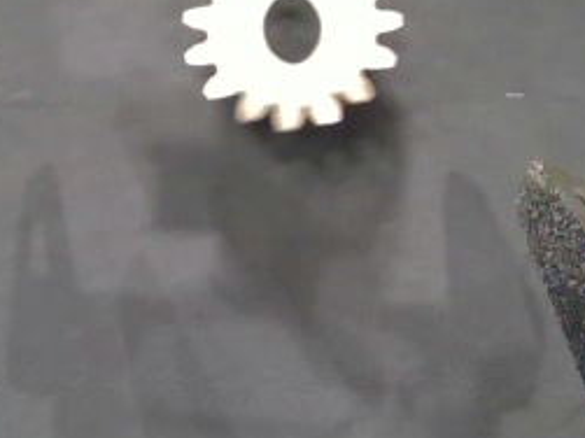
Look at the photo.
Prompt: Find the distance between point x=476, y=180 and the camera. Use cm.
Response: About 19.2 cm.

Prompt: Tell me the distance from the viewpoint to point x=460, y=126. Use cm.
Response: About 19.0 cm.

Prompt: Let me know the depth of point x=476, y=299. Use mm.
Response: About 196 mm.

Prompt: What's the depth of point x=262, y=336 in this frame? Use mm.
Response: About 192 mm.

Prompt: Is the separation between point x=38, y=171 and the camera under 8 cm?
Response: No.

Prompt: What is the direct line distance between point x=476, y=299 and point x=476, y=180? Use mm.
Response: About 29 mm.

